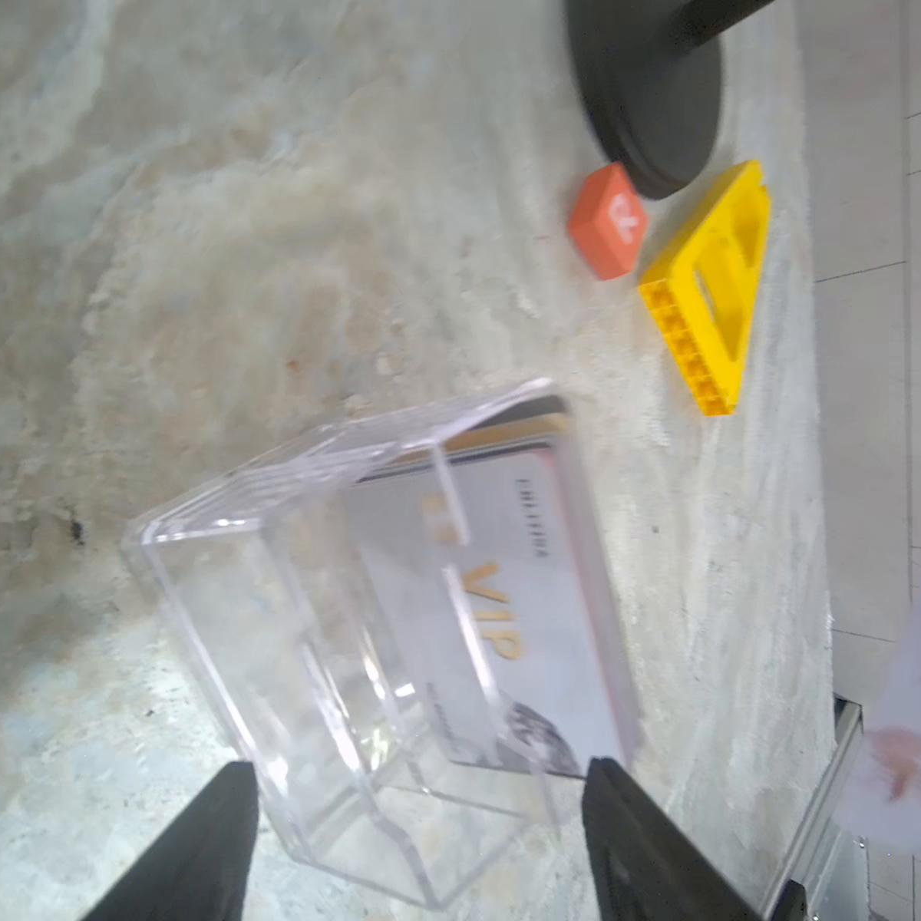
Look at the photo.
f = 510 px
Which way is the yellow block near [700, 282] from the fingertips, left or right, and how far (cm)? No need to be exact. Number only. Positive means right.
+16
Which way is the orange block near [608, 219] from the fingertips, left or right, and how far (cm)? No need to be exact. Number only. Count right as positive.
+8
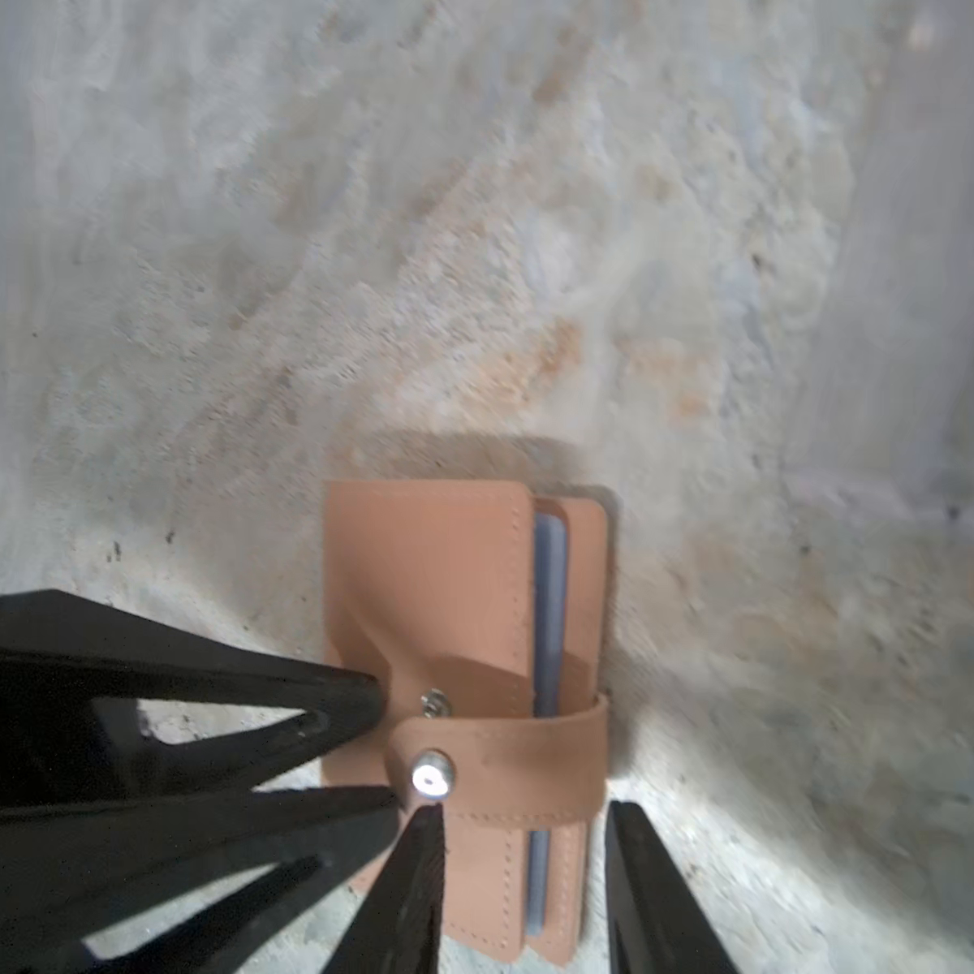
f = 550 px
Which way is the card holder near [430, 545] from the fingertips, left or right, and how far (cm)? No need to be exact. Number only. Positive means right.
-2
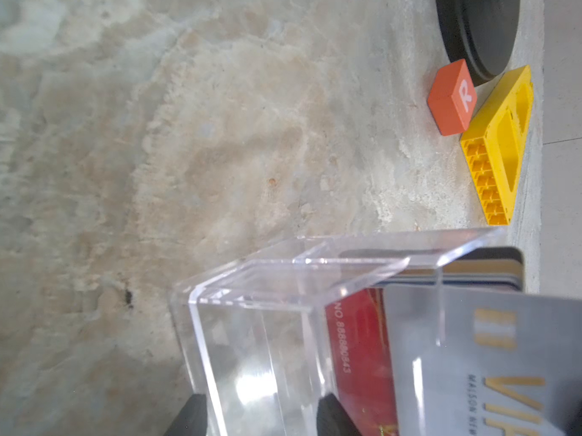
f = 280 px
Which way is the orange block from the fingertips, left or right, and how far (cm)? No need to be exact. Number only. Positive means right.
+13
